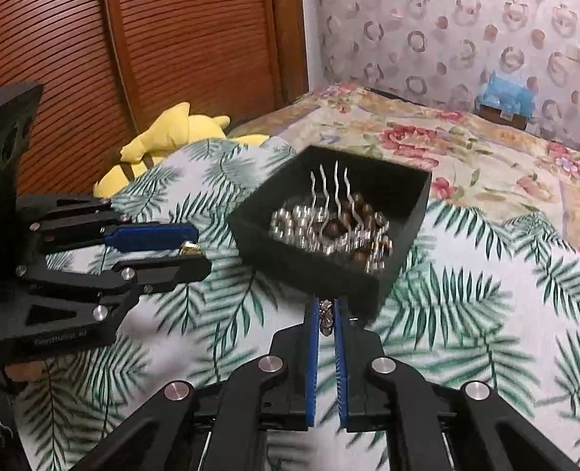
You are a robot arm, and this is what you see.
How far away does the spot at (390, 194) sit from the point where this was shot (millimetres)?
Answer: The spot at (390, 194) sits about 271 millimetres away.
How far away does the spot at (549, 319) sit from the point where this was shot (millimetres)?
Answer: The spot at (549, 319) sits about 169 millimetres away.
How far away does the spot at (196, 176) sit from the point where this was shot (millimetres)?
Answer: The spot at (196, 176) sits about 404 millimetres away.
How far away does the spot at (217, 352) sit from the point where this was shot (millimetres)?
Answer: The spot at (217, 352) sits about 212 millimetres away.
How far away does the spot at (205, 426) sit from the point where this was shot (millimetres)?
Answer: The spot at (205, 426) sits about 67 millimetres away.
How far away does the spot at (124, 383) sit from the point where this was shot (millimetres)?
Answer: The spot at (124, 383) sits about 196 millimetres away.
